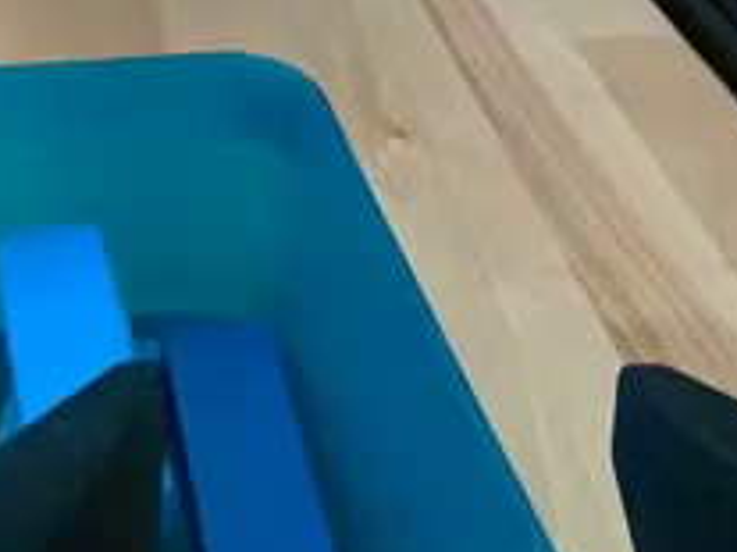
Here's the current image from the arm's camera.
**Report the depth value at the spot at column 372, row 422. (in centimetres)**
22.1 cm

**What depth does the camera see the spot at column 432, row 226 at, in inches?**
12.7 in

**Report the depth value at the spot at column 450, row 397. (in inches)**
7.6 in

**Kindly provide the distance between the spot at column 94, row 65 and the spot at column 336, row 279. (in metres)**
0.068 m

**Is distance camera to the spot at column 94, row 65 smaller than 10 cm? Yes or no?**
no

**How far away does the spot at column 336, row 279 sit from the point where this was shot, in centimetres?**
23.4 cm

